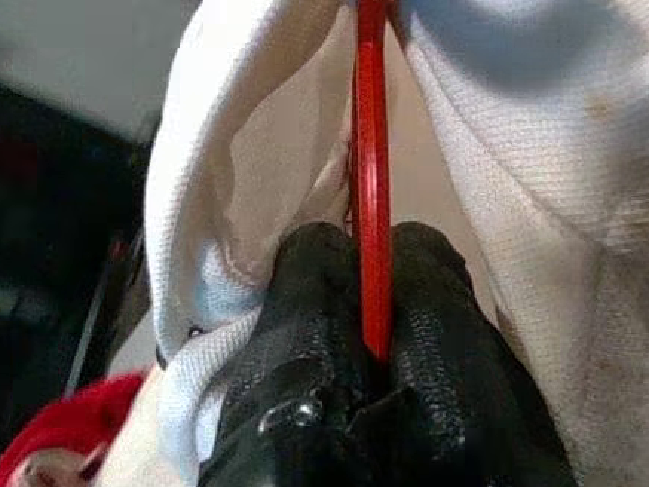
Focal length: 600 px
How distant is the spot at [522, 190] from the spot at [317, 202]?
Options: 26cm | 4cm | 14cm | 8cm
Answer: 4cm
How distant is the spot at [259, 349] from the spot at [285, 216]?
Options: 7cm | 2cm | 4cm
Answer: 4cm
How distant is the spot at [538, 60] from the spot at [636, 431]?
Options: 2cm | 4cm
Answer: 4cm
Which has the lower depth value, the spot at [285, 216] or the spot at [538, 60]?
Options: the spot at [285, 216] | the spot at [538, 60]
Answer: the spot at [538, 60]
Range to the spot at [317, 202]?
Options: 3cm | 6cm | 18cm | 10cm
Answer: 10cm
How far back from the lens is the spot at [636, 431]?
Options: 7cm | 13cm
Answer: 7cm
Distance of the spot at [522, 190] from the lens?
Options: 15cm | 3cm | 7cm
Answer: 7cm
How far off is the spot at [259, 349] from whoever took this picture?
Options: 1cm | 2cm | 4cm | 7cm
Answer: 7cm
